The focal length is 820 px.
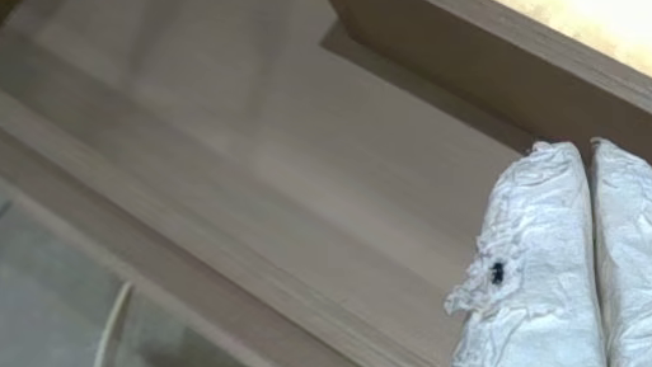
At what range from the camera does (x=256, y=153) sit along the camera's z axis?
58.3 centimetres

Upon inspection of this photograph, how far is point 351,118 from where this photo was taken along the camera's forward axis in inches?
22.38

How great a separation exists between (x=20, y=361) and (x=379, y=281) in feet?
1.568

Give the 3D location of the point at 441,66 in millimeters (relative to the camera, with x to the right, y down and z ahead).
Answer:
(73, -74, 521)

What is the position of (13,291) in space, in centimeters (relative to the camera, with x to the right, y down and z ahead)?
(-29.6, 10.7, 89.5)

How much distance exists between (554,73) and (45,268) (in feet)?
2.056

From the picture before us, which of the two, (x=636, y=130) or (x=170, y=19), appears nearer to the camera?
(x=636, y=130)

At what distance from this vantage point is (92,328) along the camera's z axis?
0.856m

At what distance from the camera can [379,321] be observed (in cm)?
51.5

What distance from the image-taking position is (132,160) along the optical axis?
0.614 metres

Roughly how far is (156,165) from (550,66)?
0.296m

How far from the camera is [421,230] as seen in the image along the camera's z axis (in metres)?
0.526

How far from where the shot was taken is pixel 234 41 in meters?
0.621

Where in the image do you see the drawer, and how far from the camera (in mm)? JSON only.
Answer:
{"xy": [230, 51], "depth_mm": 619}

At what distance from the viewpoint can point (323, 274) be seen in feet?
1.761

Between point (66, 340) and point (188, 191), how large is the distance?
0.340 meters
